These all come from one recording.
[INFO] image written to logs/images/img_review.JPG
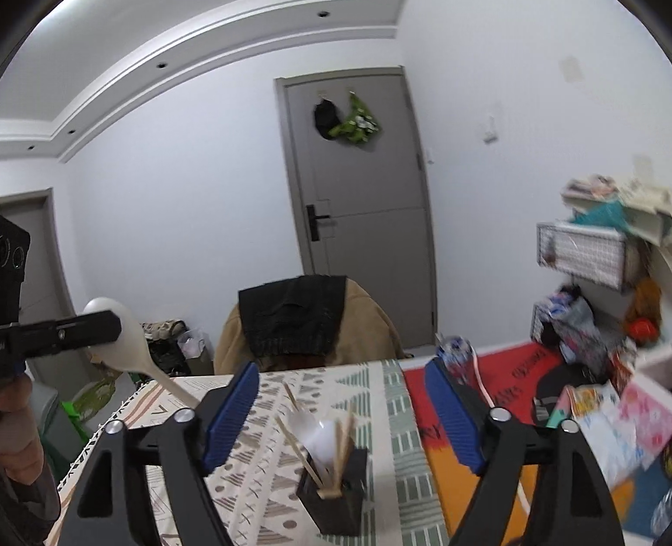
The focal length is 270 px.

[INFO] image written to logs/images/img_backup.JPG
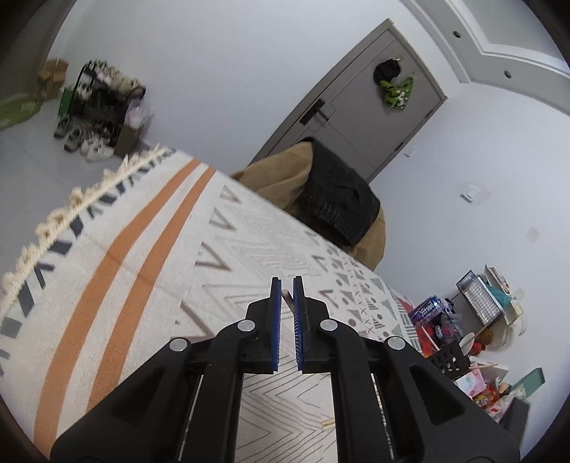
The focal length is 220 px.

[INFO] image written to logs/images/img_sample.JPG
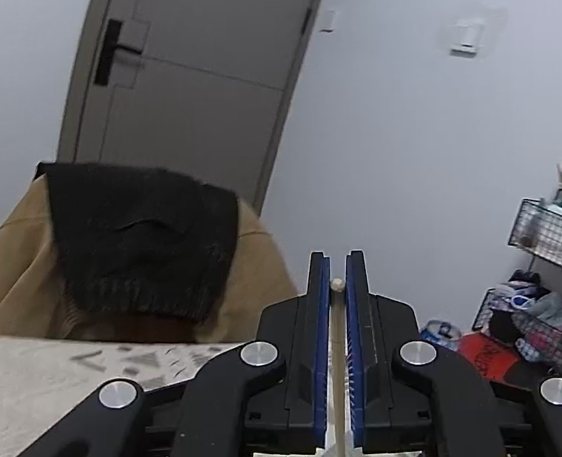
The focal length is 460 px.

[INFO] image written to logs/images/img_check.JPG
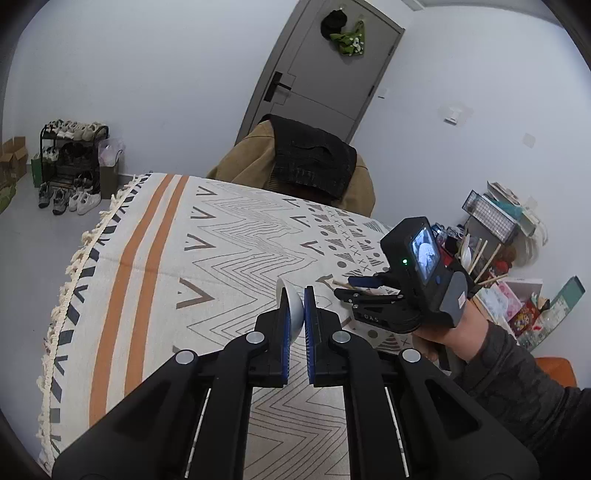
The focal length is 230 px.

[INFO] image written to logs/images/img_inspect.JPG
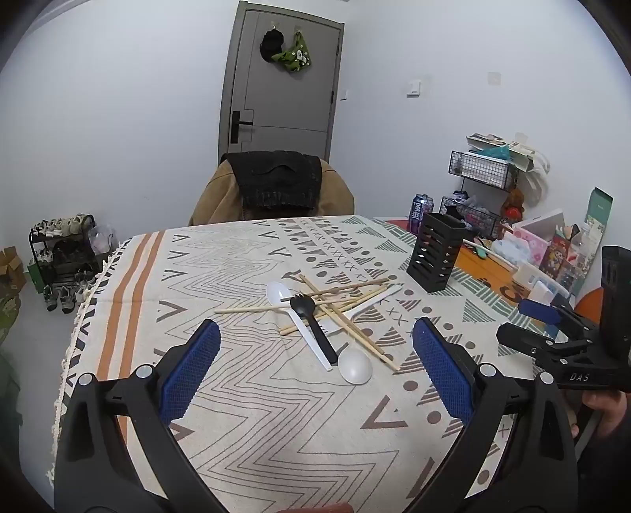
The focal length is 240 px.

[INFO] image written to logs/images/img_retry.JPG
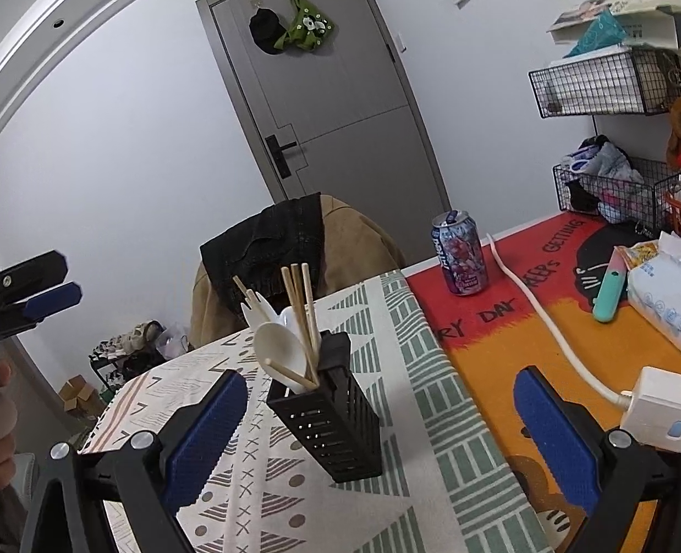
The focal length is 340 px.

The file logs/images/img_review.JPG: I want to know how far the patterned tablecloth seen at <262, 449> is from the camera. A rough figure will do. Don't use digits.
thirty-six centimetres

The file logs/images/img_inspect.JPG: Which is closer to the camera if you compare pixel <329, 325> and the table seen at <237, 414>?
the table seen at <237, 414>

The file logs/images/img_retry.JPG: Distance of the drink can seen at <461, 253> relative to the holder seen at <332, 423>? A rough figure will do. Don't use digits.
twenty-nine centimetres

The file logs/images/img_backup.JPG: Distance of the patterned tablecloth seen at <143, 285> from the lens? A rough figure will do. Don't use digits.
fifteen centimetres

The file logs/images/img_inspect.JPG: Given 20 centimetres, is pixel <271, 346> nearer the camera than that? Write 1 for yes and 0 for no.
0

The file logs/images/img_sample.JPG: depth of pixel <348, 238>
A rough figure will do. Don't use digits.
one hundred forty-eight centimetres

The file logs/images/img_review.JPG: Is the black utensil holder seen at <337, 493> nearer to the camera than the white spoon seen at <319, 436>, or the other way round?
the black utensil holder

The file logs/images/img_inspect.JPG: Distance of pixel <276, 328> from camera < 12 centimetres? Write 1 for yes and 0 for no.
0

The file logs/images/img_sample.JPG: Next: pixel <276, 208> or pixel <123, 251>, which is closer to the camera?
pixel <123, 251>

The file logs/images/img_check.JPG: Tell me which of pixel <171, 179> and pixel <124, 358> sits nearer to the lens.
pixel <124, 358>

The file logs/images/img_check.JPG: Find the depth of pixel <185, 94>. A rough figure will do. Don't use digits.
one hundred nineteen centimetres

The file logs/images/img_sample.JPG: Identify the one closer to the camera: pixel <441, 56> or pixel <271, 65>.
pixel <441, 56>

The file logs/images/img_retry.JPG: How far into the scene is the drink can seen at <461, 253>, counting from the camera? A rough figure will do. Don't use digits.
forty-three centimetres

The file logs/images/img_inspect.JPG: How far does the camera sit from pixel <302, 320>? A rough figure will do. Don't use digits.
thirty centimetres

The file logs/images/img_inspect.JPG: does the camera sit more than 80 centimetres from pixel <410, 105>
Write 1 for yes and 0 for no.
1

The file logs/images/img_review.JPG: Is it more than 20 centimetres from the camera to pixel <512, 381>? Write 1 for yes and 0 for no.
1

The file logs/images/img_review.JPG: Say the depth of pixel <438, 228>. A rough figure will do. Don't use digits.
one hundred sixty centimetres

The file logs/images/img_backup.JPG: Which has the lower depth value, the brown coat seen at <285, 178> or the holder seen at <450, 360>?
the holder

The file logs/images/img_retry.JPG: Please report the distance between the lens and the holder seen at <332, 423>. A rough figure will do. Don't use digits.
twenty-four centimetres

